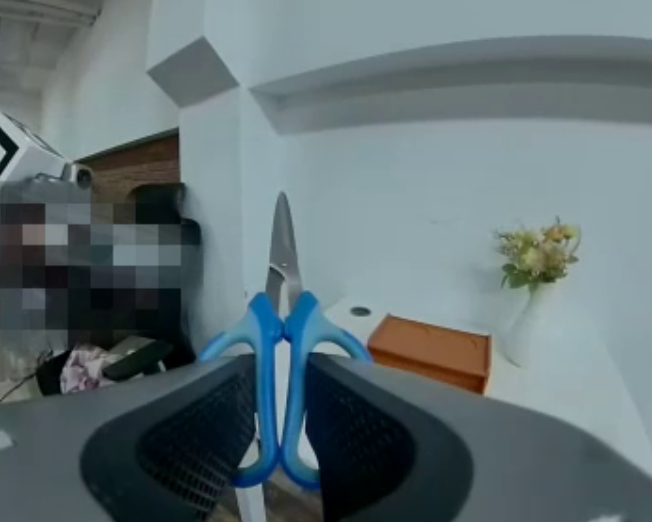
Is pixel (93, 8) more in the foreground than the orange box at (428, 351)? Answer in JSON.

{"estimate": false}

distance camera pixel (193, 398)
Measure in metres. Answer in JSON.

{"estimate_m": 0.076}

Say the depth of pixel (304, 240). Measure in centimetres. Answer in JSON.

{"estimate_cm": 105.0}

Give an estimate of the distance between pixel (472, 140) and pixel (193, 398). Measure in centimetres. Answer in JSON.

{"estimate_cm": 84.0}

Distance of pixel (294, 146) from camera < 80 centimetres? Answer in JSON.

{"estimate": false}

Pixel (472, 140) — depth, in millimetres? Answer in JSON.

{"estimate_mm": 695}

